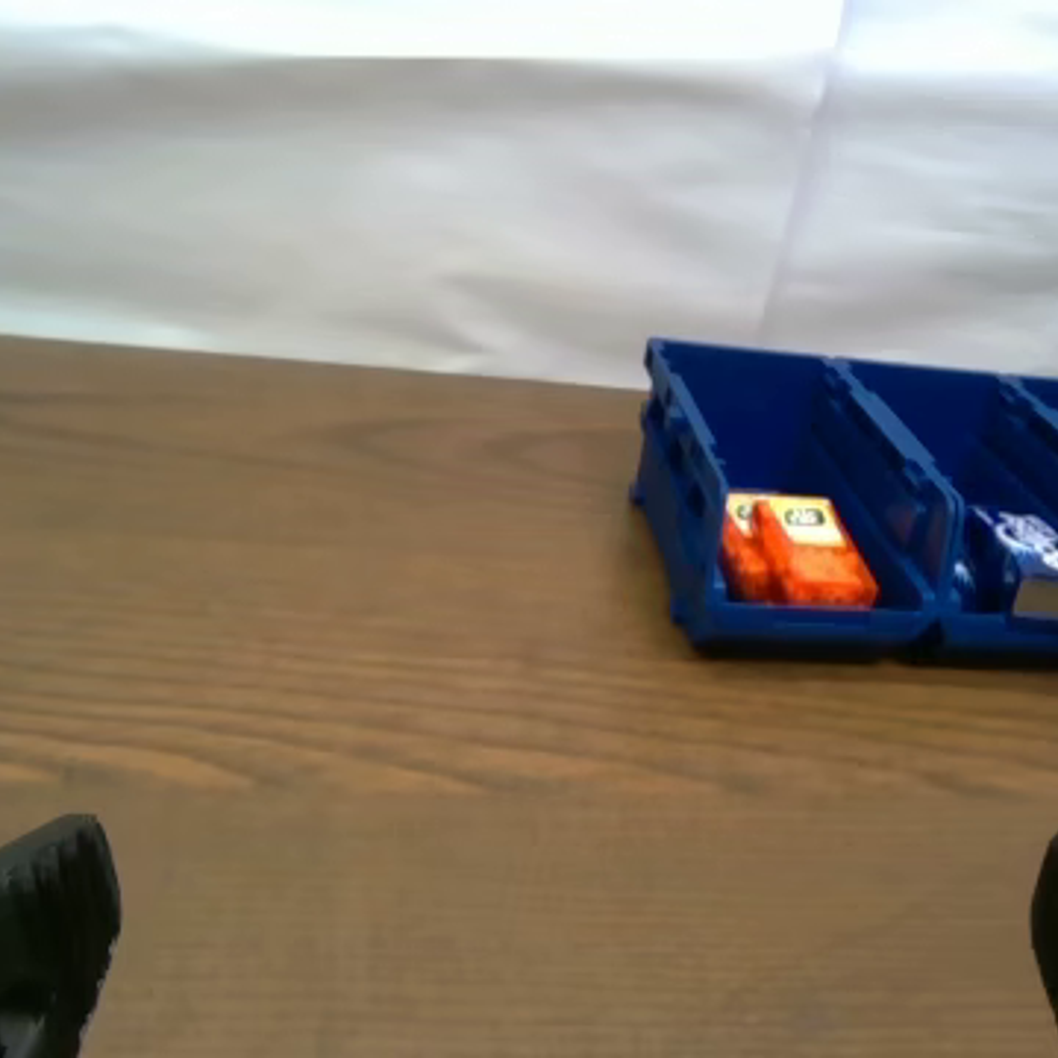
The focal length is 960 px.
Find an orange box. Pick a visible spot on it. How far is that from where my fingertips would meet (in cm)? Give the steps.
Where the fingertips would meet: at (557, 884), depth ≈ 9.6 cm
Orange box: at (815, 562), depth ≈ 38.7 cm
Ahead = object depth - fingertip depth = 38.7 - 9.6 = 29.1 cm
Right of the fingertips ≈ 10.5 cm
Down from the fingertips ≈ -2.3 cm
Straight-line distance = sqrt(ahead^2 + right^2 + down^2) = sqrt(29.1^2 + 10.5^2 + (-2.3)^2) = 31.0 cm
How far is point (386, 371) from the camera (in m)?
0.582
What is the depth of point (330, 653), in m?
0.366
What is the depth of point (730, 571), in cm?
39.5
